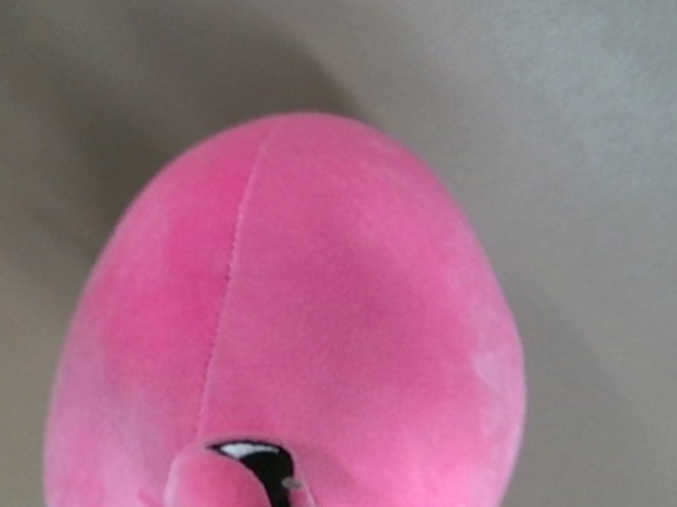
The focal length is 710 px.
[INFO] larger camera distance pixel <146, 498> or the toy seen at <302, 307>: the toy seen at <302, 307>
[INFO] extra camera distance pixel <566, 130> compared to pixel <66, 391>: 18.0 cm
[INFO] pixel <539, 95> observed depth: 37.7 cm
